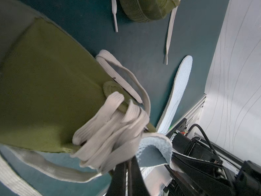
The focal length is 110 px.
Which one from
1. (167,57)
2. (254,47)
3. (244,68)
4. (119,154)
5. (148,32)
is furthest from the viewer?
(244,68)

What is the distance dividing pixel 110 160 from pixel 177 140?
423mm

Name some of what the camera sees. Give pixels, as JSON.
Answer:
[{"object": "olive sneaker", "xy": [38, 84]}]

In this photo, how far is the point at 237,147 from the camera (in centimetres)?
59.0

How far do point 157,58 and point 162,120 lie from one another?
0.18 m

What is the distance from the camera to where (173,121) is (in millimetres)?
420

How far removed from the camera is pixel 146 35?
0.19 meters

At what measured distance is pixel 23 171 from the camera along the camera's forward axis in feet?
0.45

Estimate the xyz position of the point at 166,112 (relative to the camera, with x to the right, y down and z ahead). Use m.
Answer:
(0.106, 0.039, 0.332)

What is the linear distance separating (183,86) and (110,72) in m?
0.27

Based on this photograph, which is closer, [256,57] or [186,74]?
[186,74]

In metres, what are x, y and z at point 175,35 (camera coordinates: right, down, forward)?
(0.100, -0.128, 0.243)

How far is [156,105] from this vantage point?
0.30m

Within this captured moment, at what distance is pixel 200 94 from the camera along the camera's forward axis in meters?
0.52

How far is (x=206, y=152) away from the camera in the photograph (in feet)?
1.21

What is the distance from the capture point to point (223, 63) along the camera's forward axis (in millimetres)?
488

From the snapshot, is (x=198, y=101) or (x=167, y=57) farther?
(x=198, y=101)

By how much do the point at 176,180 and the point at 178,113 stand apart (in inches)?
10.78
